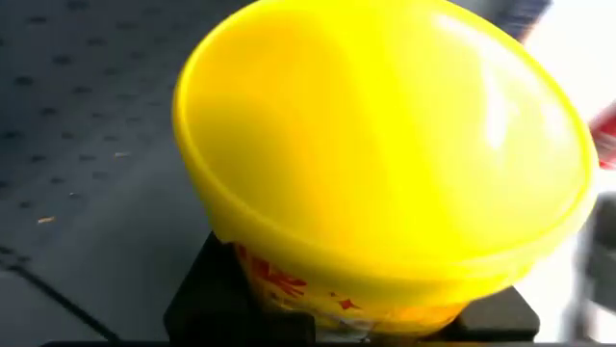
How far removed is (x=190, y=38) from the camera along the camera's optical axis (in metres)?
0.302

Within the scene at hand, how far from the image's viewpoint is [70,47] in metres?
0.208

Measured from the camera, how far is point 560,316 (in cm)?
37.5

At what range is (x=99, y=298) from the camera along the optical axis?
0.735 ft

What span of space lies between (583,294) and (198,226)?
0.469 metres

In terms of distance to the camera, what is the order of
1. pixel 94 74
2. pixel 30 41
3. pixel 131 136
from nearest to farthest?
pixel 30 41
pixel 94 74
pixel 131 136

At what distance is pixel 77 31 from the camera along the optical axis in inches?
8.18

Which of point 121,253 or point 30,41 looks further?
point 121,253

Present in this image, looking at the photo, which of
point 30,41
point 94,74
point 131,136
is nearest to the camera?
point 30,41

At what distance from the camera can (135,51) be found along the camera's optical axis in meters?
0.254

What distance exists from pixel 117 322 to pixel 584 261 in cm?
54.3

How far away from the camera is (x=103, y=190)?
0.885 feet

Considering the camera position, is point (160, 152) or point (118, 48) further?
point (160, 152)

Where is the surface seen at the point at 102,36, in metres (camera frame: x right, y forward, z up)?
(-0.147, 0.224, 0.104)

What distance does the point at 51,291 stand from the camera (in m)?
0.223

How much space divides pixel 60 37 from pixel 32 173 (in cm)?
9.6

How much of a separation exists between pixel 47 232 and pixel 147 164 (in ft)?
0.297

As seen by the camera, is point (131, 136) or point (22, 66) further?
point (131, 136)

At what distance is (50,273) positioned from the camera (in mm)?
230

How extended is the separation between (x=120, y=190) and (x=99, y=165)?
2.6 centimetres

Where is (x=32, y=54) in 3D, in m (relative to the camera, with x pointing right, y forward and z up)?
(-0.167, 0.190, 0.077)

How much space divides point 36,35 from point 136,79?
0.080m

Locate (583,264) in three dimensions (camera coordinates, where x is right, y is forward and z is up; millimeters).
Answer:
(368, 420, -111)
